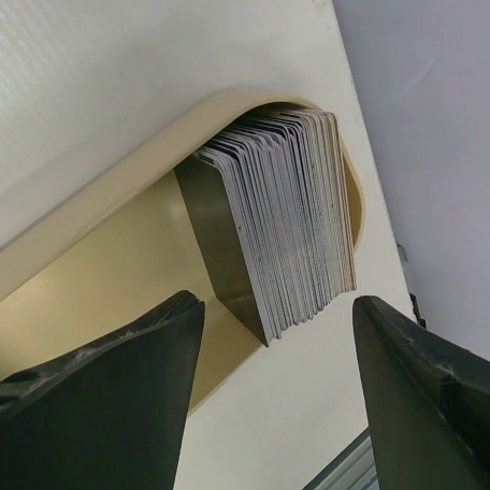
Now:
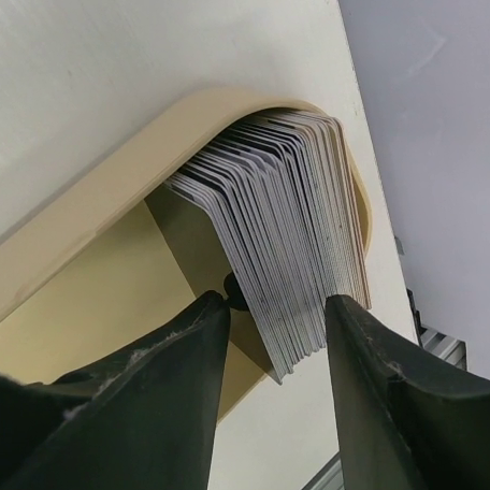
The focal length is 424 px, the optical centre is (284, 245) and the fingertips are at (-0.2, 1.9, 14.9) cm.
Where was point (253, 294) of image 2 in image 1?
[251, 252]
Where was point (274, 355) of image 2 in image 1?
[265, 317]
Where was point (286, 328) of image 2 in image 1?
[278, 291]
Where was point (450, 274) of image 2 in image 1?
[450, 278]
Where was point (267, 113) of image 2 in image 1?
[278, 108]
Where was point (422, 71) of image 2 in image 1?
[416, 88]
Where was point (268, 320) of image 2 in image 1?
[263, 280]
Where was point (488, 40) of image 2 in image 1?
[470, 59]
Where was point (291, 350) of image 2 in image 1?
[281, 315]
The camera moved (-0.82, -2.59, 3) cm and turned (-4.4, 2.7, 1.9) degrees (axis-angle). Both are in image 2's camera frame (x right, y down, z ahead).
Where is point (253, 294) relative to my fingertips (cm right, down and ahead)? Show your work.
In image 1: (251, 252)
Lens distortion: small
Without the rotation = (251, 252) rotated by (4.4, -2.7, -1.9) degrees = (230, 221)
Shift in y = 221 − 294 = -73 px
Pixels from centre = 221 − 245 = -24 px
Depth = (focal length × move down − pixels from centre × move ahead) / shift = (424 × (-2.59) − (-24) × 3) / (-73) = (-1098.16 − (-72)) / (-73) = -1026.16 / (-73) = 14.1 cm
Right of the camera = (x − centre x) × depth / focal length = (253 − 284) × 14.1 / 424 = -1.0 cm
Down from the camera = (y − centre y) × depth / focal length = (294 − 245) × 14.1 / 424 = 1.6 cm
Offset = (right, down, depth) − fingertips = (-1.0, 1.6, 14.1) − (-0.2, 1.9, 14.9) = (-0.8, -0.3, -0.8) cm
Between the fingers? yes
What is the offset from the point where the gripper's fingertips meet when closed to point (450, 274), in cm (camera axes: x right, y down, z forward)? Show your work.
In image 1: (450, 278)
Lens distortion: small
Without the rotation = (450, 278) rotated by (4.4, -2.7, -1.9) degrees = (427, 240)
Shift in y = 240 − 274 = -34 px
Pixels from centre = 240 − 245 = -5 px
Depth = (focal length × move down − pixels from centre × move ahead) / shift = (424 × (-2.59) − (-5) × 3) / (-34) = (-1098.16 − (-15)) / (-34) = -1083.16 / (-34) = 31.9 cm
Right of the camera ≈ 12.6 cm
Down from the camera ≈ 2.2 cm
Offset = (right, down, depth) − fingertips = (12.6, 2.2, 31.9) − (-0.2, 1.9, 14.9) = (12.8, 0.3, 17.0) cm
Between the fingers? no
